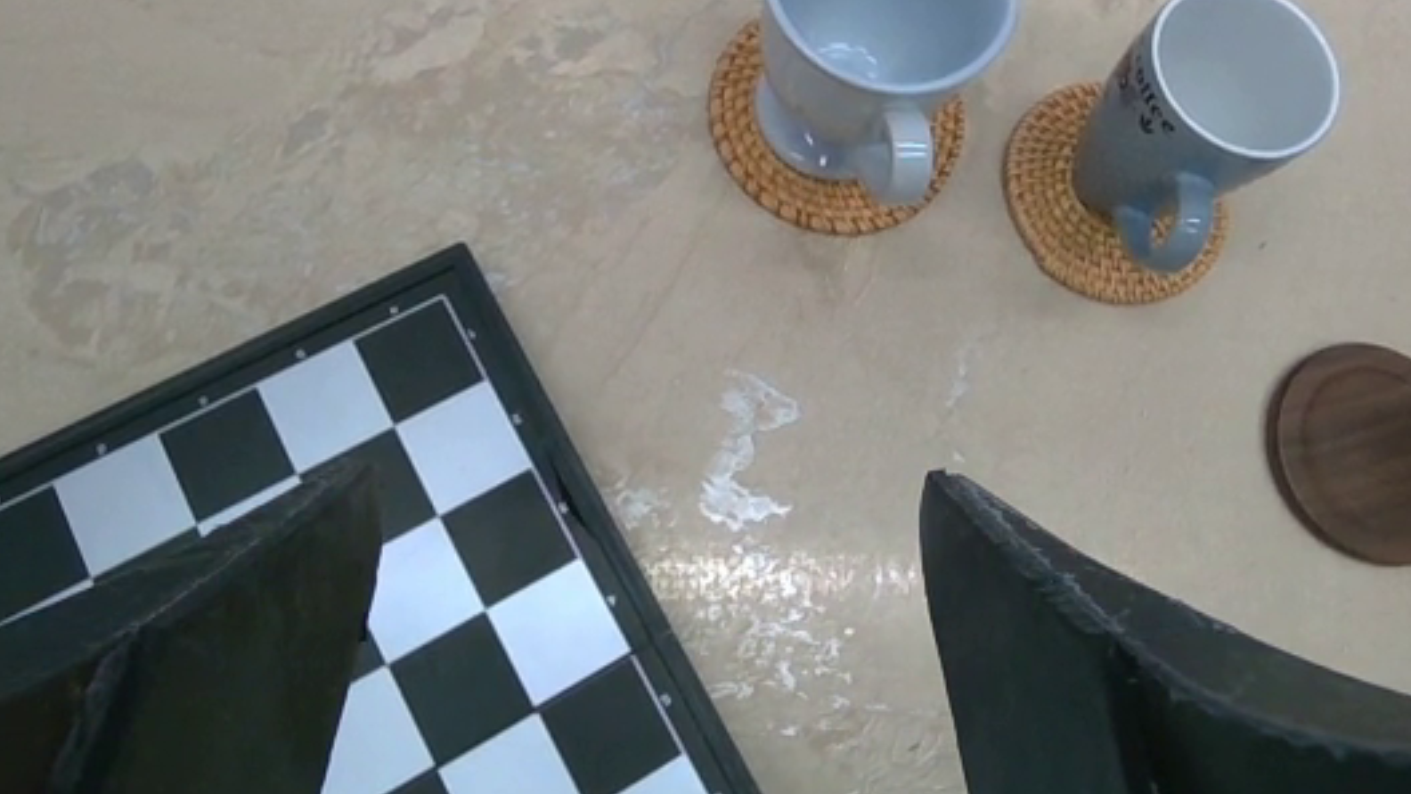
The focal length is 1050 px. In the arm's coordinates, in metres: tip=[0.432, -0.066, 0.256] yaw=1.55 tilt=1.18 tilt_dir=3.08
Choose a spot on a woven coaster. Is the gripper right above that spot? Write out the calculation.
Woven coaster: pixel (835, 207)
Where the gripper would land: (619, 602)
Error right in the picture ≈ 0.084 m
Error up in the picture ≈ 0.155 m
Picture right, in the arm's axes = (cos(yaw), sin(yaw)) = (cos(1.55), sin(1.55)) = (0.021, 1.000)
Picture up, in the arm's axes = (-sin(yaw), cos(yaw)) = (-1.000, 0.021)
Move = error right × picture right + error up × picture up = 0.084 × (0.021, 1.000) + 0.155 × (-1.000, 0.021) = (-0.153, 0.087) m
Target = tip + move = (0.432, -0.066) + (-0.153, 0.087) = (0.279, 0.021) m
Distance to move = √((-0.153)² + 0.087²) = 0.176 m
Lined up (within 0.02 m)? 0.176 ≥ 0.02, so no
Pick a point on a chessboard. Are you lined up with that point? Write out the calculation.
Chessboard: pixel (538, 792)
Where the gripper would land: (619, 602)
Error right in the picture ≈ -0.025 m
Error up in the picture ≈ -0.060 m
Picture right, in the arm's axes = (cos(yaw), sin(yaw)) = (cos(1.55), sin(1.55)) = (0.021, 1.000)
Picture up, in the arm's axes = (-sin(yaw), cos(yaw)) = (-1.000, 0.021)
Move = error right × picture right + error up × picture up = -0.025 × (0.021, 1.000) + (-0.060) × (-1.000, 0.021) = (0.059, -0.026) m
Target = tip + move = (0.432, -0.066) + (0.059, -0.026) = (0.491, -0.092) m
Distance to move = √(0.059² + (-0.026)²) = 0.064 m
Lined up (within 0.02 m)? 0.064 ≥ 0.02, so no
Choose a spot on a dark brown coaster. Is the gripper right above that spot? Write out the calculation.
Dark brown coaster: pixel (1369, 439)
Where the gripper would land: (619, 602)
Error right in the picture ≈ 0.301 m
Error up in the picture ≈ 0.063 m
Picture right, in the arm's axes = (cos(yaw), sin(yaw)) = (cos(1.55), sin(1.55)) = (0.021, 1.000)
Picture up, in the arm's axes = (-sin(yaw), cos(yaw)) = (-1.000, 0.021)
Move = error right × picture right + error up × picture up = 0.301 × (0.021, 1.000) + 0.063 × (-1.000, 0.021) = (-0.057, 0.302) m
Target = tip + move = (0.432, -0.066) + (-0.057, 0.302) = (0.375, 0.236) m
Distance to move = √((-0.057)² + 0.302²) = 0.307 m
Lined up (within 0.02 m)? 0.307 ≥ 0.02, so no
